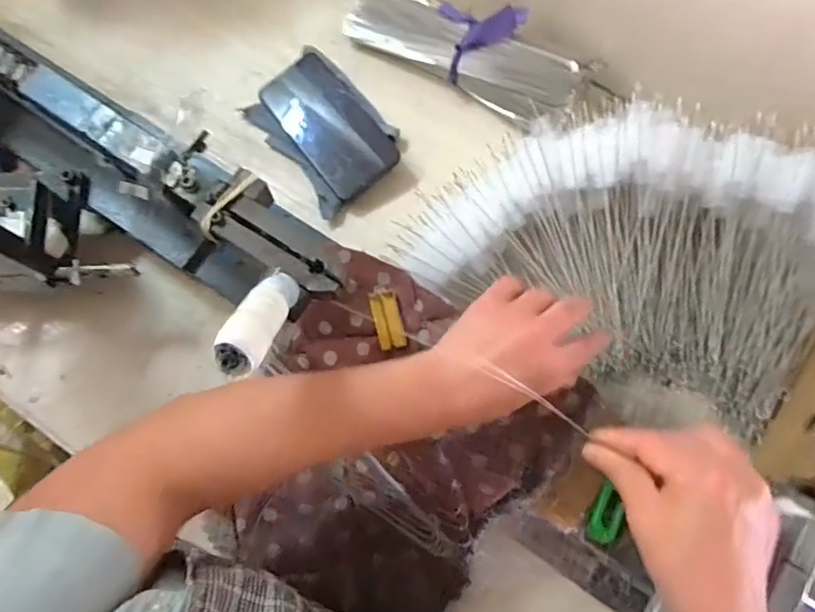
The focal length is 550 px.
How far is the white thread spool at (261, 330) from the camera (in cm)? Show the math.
Opposite edges: (291, 276), (222, 372)
Real size ≈ 6.7 cm
Size in pixels = sqrt((291 - 222)^2 + (372 - 276)^2) = 118 px
Depth = focal length * real size / size in pixels = 550 * 6.7 / 118 = 31.2 cm
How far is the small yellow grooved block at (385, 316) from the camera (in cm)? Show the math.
Opposite edges: (379, 289), (395, 349)
Real size ≈ 5.4 cm
Size in pixels = sqrt((395 - 379)^2 + (349 - 289)^2) = 62 px
Depth = focal length * real size / size in pixels = 550 * 5.4 / 62 = 47.9 cm
